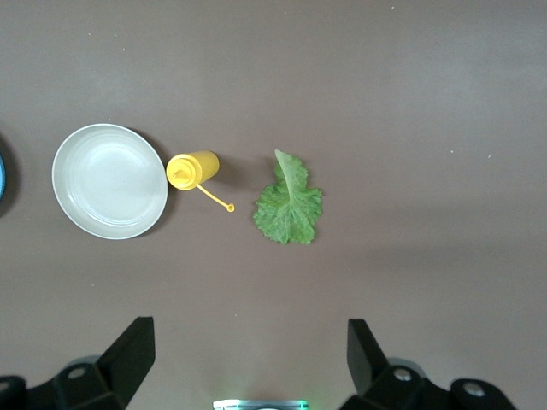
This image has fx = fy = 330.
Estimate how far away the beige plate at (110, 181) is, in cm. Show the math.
Real size: about 19.8 cm
Opposite edges: (109, 124), (109, 238)
Apparent size = 238 - 124 = 114 px
Distance from the camera = focal length * real size / apparent size = 330 * 19.8 / 114 = 57.3 cm
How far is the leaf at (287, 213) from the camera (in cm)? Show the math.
Real size: about 13.9 cm
Opposite edges: (277, 241), (305, 167)
Apparent size = sqrt((305 - 277)^2 + (241 - 167)^2) = 79 px
Distance from the camera = focal length * real size / apparent size = 330 * 13.9 / 79 = 58.1 cm
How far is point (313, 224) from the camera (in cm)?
58.0
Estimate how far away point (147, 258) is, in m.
0.612
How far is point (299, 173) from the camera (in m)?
0.549
